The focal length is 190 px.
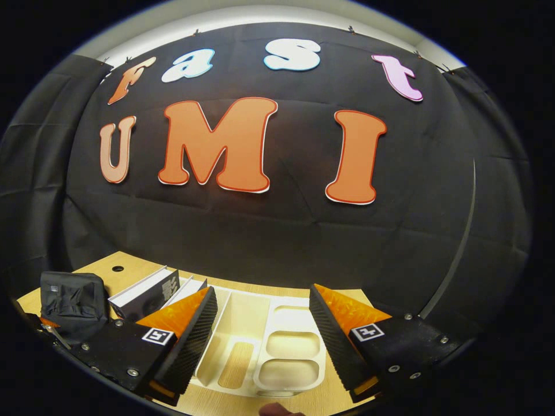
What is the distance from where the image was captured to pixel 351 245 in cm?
52.3

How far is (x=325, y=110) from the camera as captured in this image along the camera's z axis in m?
0.429

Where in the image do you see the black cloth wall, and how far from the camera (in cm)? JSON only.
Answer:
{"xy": [262, 242], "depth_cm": 53.3}

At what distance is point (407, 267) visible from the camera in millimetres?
535

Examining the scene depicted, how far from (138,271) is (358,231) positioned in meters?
0.802

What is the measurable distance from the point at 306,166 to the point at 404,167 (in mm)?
319

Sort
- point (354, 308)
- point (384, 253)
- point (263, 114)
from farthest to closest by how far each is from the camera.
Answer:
point (384, 253) > point (263, 114) > point (354, 308)

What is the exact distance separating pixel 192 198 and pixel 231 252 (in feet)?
0.737

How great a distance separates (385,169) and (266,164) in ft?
1.131

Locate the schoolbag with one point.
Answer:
(71, 304)

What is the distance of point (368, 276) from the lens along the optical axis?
0.553 m

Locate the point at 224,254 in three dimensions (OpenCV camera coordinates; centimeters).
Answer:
(-16.8, 17.0, 55.8)

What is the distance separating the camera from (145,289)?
19.8cm

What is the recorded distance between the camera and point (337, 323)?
8.2 centimetres

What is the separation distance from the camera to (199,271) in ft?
1.952

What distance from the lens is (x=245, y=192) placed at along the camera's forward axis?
1.592 ft

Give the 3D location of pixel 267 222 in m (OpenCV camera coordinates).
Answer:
(-0.028, 0.045, 0.512)

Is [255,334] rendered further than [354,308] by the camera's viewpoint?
Yes

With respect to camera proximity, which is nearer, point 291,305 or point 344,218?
point 291,305
